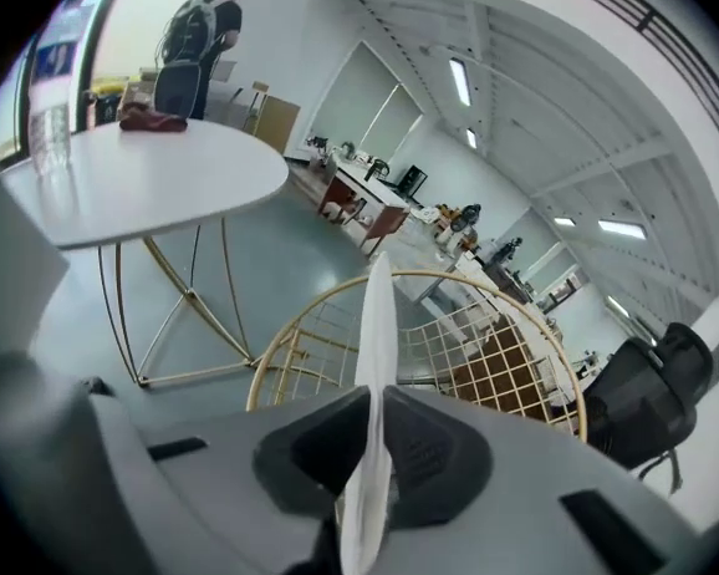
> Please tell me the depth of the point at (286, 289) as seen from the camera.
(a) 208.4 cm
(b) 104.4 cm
(b)
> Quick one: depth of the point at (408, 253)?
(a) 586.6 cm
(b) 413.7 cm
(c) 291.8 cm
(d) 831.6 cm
(c)
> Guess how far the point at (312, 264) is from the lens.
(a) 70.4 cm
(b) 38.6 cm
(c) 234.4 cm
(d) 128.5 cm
(d)
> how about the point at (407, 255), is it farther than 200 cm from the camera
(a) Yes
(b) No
(a)
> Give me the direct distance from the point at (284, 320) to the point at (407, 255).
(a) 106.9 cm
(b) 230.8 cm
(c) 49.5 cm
(b)
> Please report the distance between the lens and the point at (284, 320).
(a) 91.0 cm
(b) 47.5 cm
(a)
